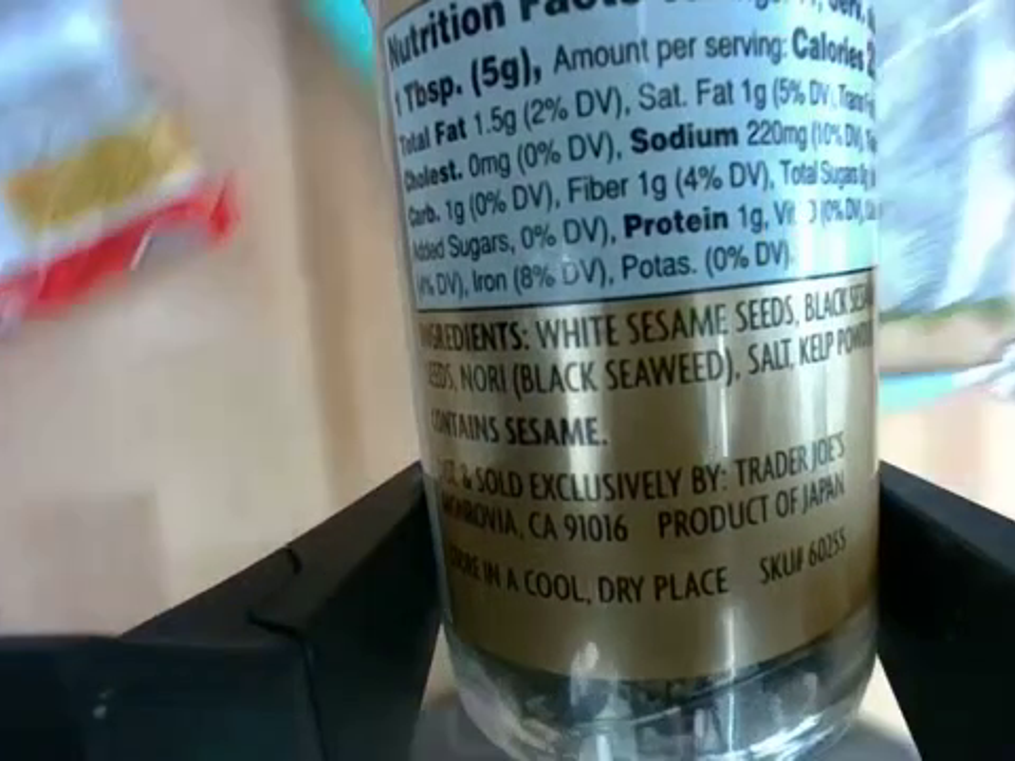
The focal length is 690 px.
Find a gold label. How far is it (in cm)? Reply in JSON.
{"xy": [639, 360], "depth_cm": 6.6}
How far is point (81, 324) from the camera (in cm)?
17.0
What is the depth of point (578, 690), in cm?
7.4
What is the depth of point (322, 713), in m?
0.062
